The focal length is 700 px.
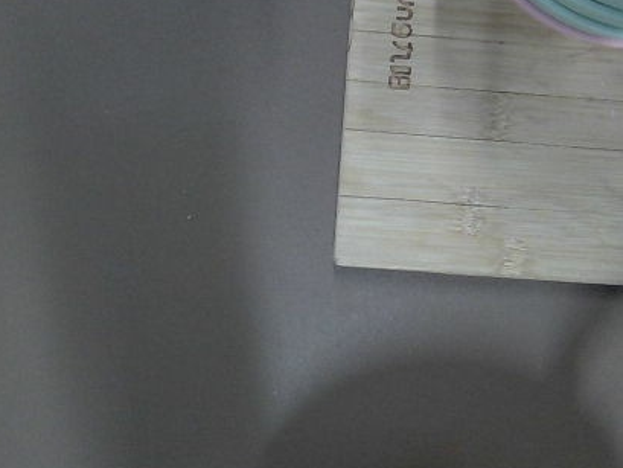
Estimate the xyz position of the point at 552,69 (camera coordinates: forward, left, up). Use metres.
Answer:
(0.311, -0.110, 0.075)

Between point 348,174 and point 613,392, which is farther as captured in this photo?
point 613,392

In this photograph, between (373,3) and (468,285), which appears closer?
(373,3)

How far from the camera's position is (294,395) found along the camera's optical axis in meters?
0.358

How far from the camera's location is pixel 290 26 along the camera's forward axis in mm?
327

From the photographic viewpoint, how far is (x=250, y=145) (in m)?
0.337

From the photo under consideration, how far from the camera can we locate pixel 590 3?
8.48 inches

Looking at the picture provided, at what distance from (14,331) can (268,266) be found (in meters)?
0.128

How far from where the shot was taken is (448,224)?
0.326 metres

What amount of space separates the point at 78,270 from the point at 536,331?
226mm

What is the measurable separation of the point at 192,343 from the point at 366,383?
0.288ft

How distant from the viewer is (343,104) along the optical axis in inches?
13.02

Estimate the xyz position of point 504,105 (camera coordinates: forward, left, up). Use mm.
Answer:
(315, -89, 59)

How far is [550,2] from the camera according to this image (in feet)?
0.764

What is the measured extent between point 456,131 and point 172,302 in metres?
0.160

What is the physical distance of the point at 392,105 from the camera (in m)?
0.317

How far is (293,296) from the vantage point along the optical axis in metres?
0.349

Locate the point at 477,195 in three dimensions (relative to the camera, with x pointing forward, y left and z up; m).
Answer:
(0.323, -0.077, 0.018)

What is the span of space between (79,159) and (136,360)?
0.102 metres

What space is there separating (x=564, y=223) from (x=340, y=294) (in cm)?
11.2

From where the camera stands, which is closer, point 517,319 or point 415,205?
point 415,205
